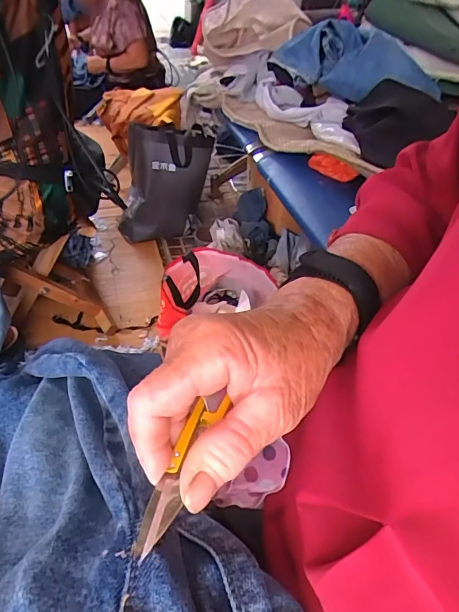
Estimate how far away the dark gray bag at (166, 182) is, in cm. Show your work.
Endpoints: (166, 126), (166, 239)
Real span ≈ 33.8 cm
Span in pixels = 239 - 126 = 113 px
Focal length ≈ 430 px
Depth = focal length · real span / span in pixels = 430 · 33.8 / 113 = 128.6 cm
